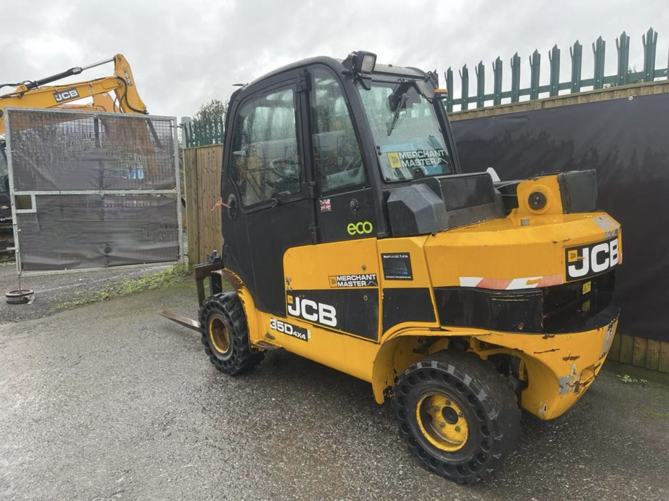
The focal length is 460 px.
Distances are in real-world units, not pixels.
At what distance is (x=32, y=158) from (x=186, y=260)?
124 inches

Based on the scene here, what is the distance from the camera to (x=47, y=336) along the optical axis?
18.7 feet

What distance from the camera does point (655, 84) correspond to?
3.69 meters

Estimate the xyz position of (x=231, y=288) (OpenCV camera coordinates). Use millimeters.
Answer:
(-1472, 540, 6605)

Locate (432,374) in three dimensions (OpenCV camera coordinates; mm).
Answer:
(563, 712, 2643)

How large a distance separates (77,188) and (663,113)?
7.05 m

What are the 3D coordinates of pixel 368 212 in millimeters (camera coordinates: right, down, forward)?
(206, -229, 2805)

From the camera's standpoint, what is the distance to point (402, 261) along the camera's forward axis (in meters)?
2.66

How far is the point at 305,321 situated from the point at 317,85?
165 centimetres

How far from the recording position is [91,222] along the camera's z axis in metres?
6.90

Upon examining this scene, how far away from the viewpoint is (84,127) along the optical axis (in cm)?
669

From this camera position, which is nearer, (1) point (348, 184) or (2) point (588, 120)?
(1) point (348, 184)

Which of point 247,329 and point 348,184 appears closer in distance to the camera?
point 348,184

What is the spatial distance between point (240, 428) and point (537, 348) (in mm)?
2143

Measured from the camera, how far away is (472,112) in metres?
4.81

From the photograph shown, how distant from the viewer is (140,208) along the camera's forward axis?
23.5 feet

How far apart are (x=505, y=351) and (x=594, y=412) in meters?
1.40

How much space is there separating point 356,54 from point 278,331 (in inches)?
83.7

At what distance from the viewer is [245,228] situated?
12.5 feet

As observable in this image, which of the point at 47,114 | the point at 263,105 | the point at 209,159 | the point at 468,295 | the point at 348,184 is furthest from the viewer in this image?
the point at 209,159

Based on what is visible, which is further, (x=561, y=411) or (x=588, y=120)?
(x=588, y=120)

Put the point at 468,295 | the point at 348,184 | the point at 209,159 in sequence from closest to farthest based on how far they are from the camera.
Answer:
the point at 468,295, the point at 348,184, the point at 209,159

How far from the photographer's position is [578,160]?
4.03m
